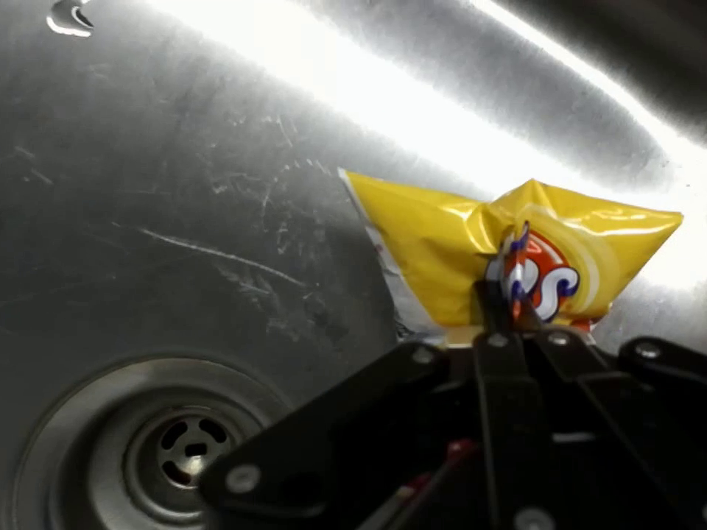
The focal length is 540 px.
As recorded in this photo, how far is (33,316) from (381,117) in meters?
0.151

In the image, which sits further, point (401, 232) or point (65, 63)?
point (65, 63)

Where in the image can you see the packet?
(417, 251)

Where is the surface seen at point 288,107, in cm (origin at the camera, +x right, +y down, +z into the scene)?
(-2.5, -6.2, 21.6)

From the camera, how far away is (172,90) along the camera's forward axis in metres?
0.212

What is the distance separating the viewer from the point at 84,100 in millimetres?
209

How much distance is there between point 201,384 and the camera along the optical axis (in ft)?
0.713

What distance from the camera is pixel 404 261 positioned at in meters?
0.164

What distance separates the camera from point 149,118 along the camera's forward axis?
0.692 ft

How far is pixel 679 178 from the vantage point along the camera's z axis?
0.223 meters

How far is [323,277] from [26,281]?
108 millimetres

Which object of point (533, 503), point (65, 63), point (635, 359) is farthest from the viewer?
point (65, 63)

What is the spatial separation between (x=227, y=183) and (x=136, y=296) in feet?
0.180

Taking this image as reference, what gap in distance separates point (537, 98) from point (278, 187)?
115mm

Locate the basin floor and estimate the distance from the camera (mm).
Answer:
(144, 185), 212 mm

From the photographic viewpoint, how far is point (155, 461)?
0.752 feet

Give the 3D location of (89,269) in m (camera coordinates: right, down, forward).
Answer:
(-0.098, 0.002, 0.211)

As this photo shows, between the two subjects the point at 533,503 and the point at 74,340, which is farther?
the point at 74,340

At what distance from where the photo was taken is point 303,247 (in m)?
0.218
